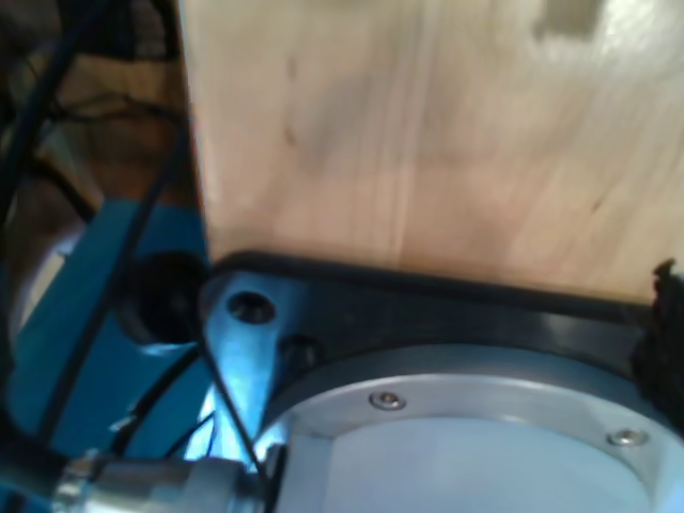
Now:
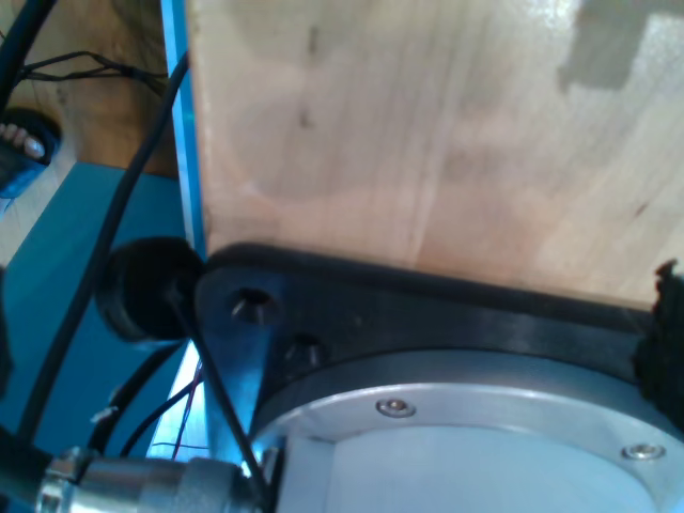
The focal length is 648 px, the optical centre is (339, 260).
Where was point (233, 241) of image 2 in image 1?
[232, 249]
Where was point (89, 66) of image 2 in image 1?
[116, 107]
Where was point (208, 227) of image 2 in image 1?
[210, 237]
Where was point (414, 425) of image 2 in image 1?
[407, 418]
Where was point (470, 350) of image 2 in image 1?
[452, 342]
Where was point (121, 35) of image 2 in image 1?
[146, 75]
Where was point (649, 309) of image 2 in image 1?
[618, 300]
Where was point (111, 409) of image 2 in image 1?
[130, 418]
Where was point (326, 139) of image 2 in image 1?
[308, 152]
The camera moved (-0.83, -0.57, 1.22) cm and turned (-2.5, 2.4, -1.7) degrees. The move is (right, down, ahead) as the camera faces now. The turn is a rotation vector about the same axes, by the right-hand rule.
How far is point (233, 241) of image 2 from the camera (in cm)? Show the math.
Same point in image 1: (232, 249)
Lens distortion: small
With the camera's turn undone = (232, 249) rotated by (2.5, -2.4, 1.7) degrees = (204, 217)
Parallax in x = 204 - 233 = -29 px
Pixels from centre = 204 - 339 = -135 px
Depth = (focal length · move right - pixels from centre · move ahead) / parallax = (648 · (-0.83) - (-135) · 1.22) / (-29) = (-537.84 - (-164.7)) / (-29) = -373.14 / (-29) = 12.9 cm
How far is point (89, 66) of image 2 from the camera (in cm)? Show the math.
Same point in image 1: (116, 107)
Lens distortion: small
With the camera's turn undone = (116, 107) rotated by (2.5, -2.4, 1.7) degrees = (88, 67)
Parallax in x = 88 - 89 = -1 px, too small to triangulate
Depth by eye ≈ 127.5 cm
